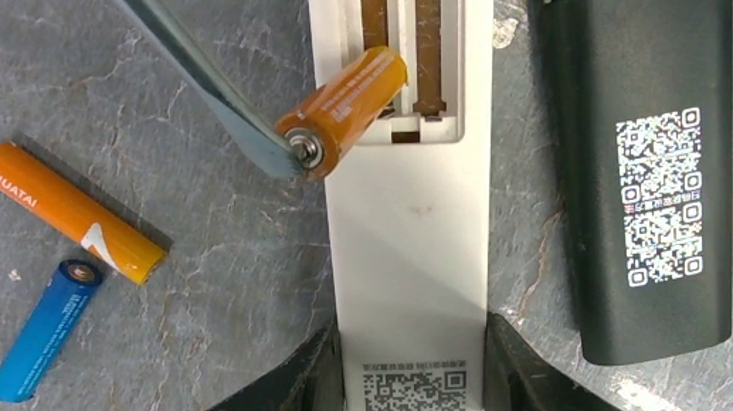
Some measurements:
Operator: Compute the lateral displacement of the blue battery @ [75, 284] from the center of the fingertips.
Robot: Left: 8.2 centimetres
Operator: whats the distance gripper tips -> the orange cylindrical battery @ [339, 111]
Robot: Approximately 8.0 centimetres
